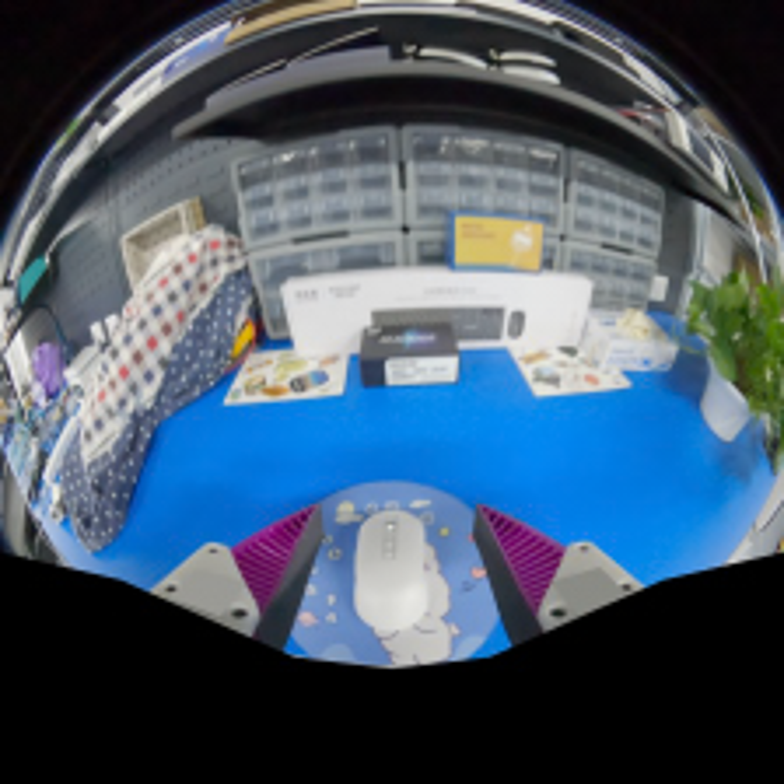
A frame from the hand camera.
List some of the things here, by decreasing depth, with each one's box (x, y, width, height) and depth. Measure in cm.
sticker sheet: [224, 350, 122, 56]; 50.3 cm
white keyboard box: [280, 270, 312, 87]; 48.1 cm
sticker sheet: [511, 346, 119, 50]; 46.0 cm
black small box: [360, 322, 98, 66]; 43.0 cm
yellow box: [452, 214, 90, 59]; 39.8 cm
white computer mouse: [354, 511, 73, 119]; 21.5 cm
blue round mouse pad: [287, 483, 221, 182]; 19.9 cm

